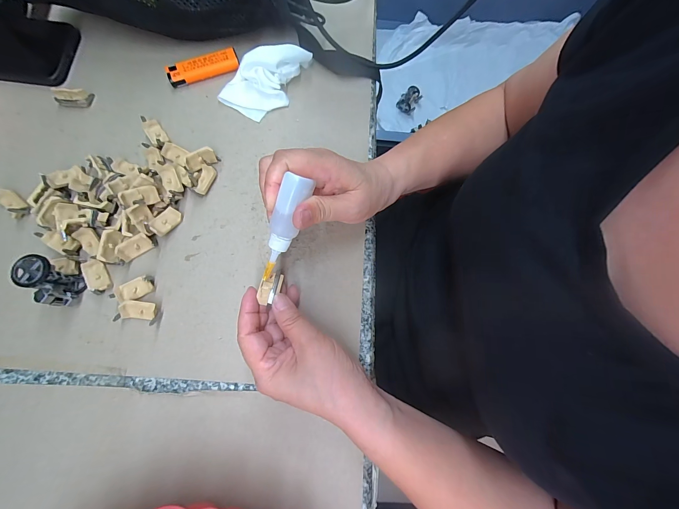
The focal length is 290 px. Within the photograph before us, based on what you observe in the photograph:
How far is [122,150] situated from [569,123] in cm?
40.1

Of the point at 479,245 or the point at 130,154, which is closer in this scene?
the point at 479,245

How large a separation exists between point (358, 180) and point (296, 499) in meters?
0.273

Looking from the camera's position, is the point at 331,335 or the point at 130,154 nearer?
the point at 331,335

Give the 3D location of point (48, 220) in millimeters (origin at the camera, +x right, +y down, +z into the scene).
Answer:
(-285, -33, 285)

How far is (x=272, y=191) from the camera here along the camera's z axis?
215 millimetres

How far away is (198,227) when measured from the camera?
300mm

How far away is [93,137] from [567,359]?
0.466 metres

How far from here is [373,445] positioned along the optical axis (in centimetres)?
21.7

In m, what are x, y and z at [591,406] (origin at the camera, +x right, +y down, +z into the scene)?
(0.124, 0.075, 0.144)

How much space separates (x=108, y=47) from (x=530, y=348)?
1.727 ft

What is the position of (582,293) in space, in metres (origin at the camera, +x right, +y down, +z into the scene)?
(0.128, 0.020, 0.153)

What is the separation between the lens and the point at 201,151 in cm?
30.2

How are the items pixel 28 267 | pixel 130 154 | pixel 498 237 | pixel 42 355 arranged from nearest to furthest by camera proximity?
pixel 498 237 → pixel 28 267 → pixel 42 355 → pixel 130 154

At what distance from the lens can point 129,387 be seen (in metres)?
0.265

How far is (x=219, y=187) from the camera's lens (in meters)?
0.311

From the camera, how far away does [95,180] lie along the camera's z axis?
11.35 inches

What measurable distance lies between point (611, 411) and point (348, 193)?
7.80 inches

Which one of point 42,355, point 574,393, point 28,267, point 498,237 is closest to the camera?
point 574,393

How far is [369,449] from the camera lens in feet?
0.719

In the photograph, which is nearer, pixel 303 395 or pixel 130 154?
pixel 303 395

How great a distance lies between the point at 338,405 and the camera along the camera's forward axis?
214 millimetres

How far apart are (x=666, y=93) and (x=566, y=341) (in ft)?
0.403
